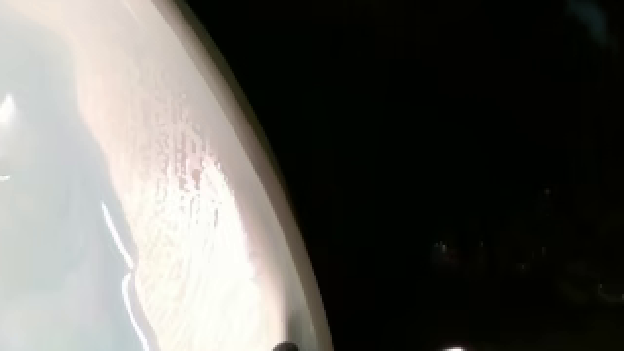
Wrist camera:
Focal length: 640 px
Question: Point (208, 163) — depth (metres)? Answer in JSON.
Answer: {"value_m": 0.091}

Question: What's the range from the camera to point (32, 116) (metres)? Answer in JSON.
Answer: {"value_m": 0.096}

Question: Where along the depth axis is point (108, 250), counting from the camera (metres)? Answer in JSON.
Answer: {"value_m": 0.102}

